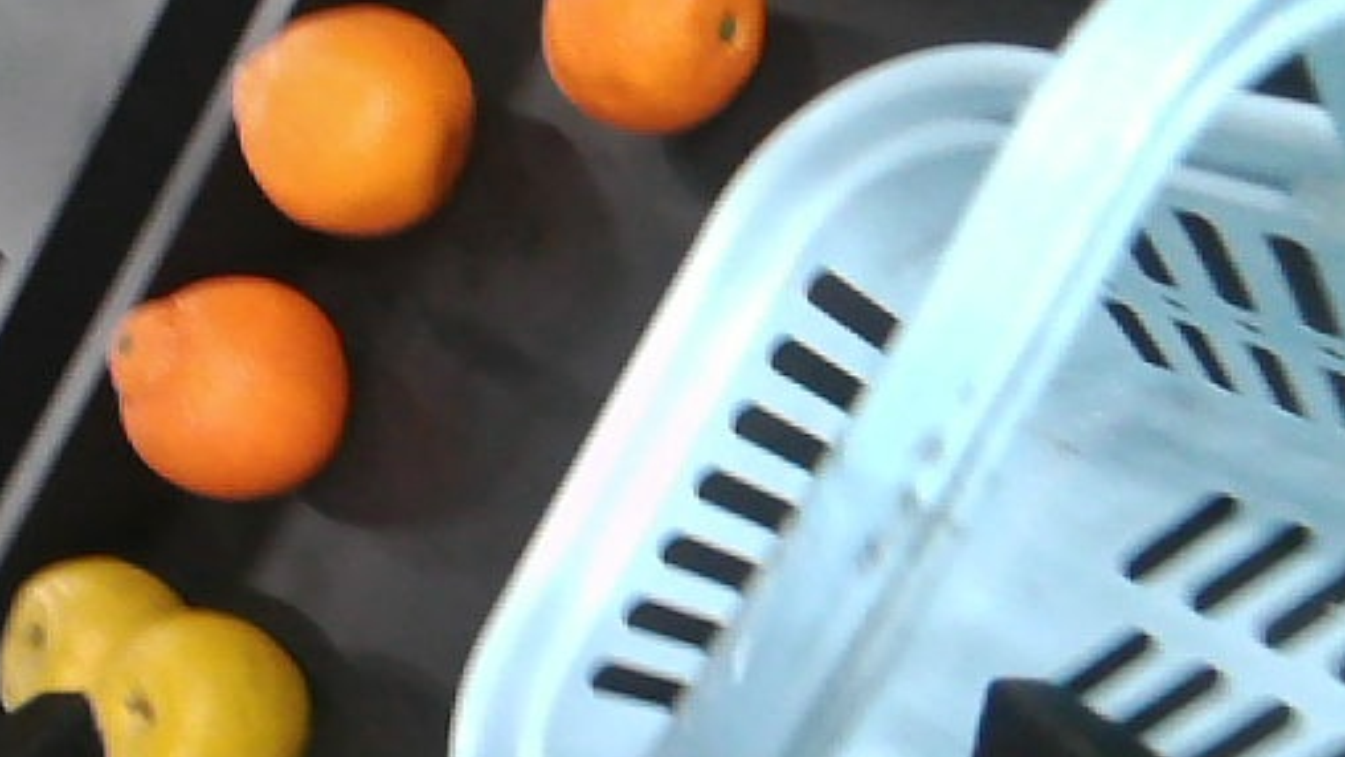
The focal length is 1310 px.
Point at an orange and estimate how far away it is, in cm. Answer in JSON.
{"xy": [350, 104], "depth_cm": 49.4}
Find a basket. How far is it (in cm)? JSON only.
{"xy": [1023, 377], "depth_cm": 12.2}
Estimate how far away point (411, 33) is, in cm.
51.1
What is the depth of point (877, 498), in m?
0.125
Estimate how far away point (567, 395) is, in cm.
48.4
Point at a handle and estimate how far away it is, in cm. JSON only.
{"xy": [1139, 80], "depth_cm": 11.7}
